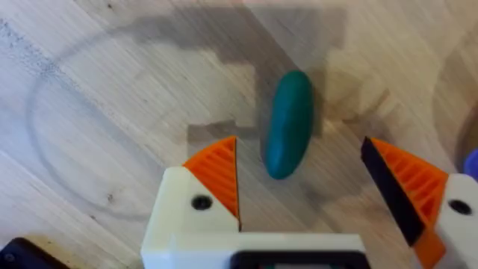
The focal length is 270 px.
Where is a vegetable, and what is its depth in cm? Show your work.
Location: (290, 123)
Edges: (278, 178), (302, 71)
Size in the image = sqrt((302 - 278)**2 + (178 - 71)**2) = 110 px
Actual size ~ 8.7 cm
Distance from the camera = focal length * actual size / size in the image = 270 * 8.7 / 110 = 21.4 cm
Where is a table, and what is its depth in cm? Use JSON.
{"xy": [113, 112], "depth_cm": 22.5}
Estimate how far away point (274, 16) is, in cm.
21.1
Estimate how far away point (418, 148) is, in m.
0.25
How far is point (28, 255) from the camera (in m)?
0.25
